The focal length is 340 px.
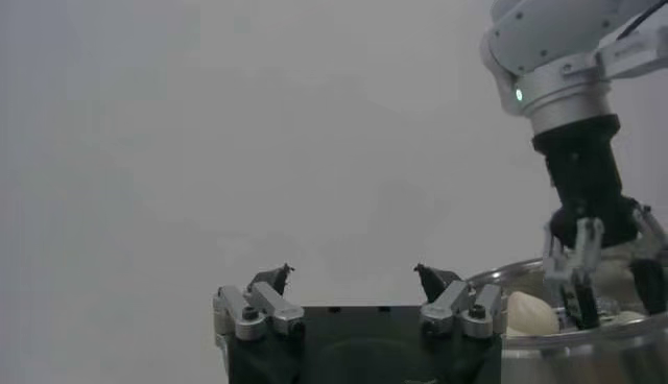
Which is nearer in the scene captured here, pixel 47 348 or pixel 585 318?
pixel 585 318

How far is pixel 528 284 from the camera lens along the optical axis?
0.483 metres

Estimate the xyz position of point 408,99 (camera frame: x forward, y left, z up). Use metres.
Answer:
(0.668, -0.142, 0.182)

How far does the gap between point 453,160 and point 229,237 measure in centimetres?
44.8

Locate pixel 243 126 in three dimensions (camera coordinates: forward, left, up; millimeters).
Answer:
(643, 172, 125)

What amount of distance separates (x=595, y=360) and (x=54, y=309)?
0.776 m

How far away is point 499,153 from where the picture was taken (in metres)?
0.667

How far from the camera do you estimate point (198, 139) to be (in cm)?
63.5

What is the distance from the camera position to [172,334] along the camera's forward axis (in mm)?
616

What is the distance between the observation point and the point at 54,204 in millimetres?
607

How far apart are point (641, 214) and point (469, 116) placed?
16.82 inches

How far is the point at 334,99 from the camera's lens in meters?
0.660

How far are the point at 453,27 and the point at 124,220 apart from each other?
732 mm

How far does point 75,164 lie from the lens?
610 millimetres

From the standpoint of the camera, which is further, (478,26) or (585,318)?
(478,26)

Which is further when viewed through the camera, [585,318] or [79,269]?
[79,269]

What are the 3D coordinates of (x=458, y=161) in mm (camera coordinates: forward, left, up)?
(662, -238, 62)

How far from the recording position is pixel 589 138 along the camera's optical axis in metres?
0.268

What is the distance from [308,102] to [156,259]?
40.2cm

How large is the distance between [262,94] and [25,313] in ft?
1.872

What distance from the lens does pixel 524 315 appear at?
42.3cm
